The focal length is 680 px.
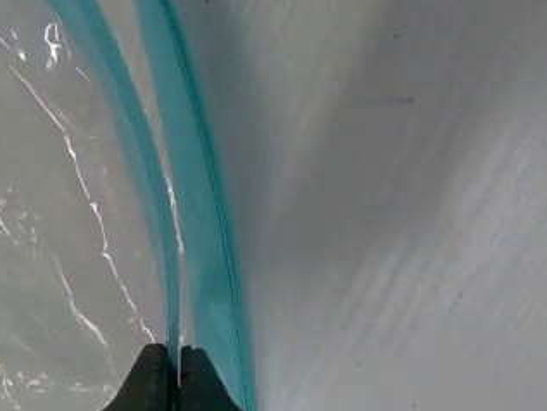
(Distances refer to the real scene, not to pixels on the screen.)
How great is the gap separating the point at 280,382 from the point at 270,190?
0.175ft

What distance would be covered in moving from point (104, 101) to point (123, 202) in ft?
0.080

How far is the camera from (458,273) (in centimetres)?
15.5

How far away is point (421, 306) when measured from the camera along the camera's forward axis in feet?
0.522

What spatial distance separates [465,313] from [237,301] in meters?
0.053

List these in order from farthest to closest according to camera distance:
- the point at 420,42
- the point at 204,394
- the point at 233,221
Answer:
the point at 233,221 → the point at 420,42 → the point at 204,394

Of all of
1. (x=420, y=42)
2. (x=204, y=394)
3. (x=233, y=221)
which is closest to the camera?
(x=204, y=394)

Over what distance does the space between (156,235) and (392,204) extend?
0.055m

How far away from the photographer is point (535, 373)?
0.531ft

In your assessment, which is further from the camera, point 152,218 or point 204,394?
point 152,218

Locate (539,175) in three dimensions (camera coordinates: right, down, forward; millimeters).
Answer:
(53, -6, 144)

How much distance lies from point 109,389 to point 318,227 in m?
0.077

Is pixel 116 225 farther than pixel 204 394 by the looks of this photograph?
Yes

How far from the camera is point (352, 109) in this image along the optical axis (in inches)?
5.65

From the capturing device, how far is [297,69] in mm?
142

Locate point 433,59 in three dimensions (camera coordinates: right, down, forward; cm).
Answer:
(3.0, -2.8, 13.8)

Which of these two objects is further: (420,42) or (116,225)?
(116,225)

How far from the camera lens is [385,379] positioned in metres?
0.169

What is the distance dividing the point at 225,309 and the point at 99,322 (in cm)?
3.5

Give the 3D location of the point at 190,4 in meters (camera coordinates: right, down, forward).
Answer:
(-0.017, -0.040, 0.139)

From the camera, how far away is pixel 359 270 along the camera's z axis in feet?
0.517

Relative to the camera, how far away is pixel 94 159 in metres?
0.155

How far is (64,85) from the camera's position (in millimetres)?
149
